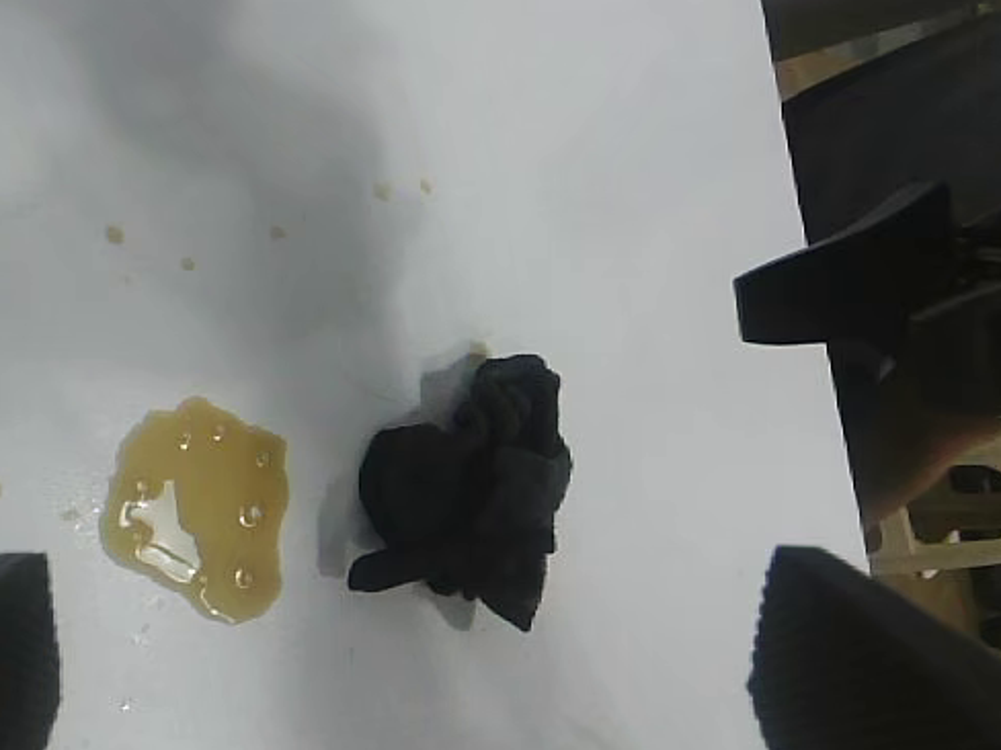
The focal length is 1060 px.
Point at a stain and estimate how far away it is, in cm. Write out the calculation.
Location: (232, 490)
Opposite edges: (167, 585), (245, 425)
Size in pixels = √((245 - 167)² + (585 - 425)²) = 178 px
Physical size ≈ 5.5 cm
Distance = focal length · physical size / size in pixels = 1060 · 5.5 / 178 = 32.8 cm
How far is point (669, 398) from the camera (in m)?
0.527
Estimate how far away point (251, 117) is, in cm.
34.9
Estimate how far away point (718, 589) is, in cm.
53.9
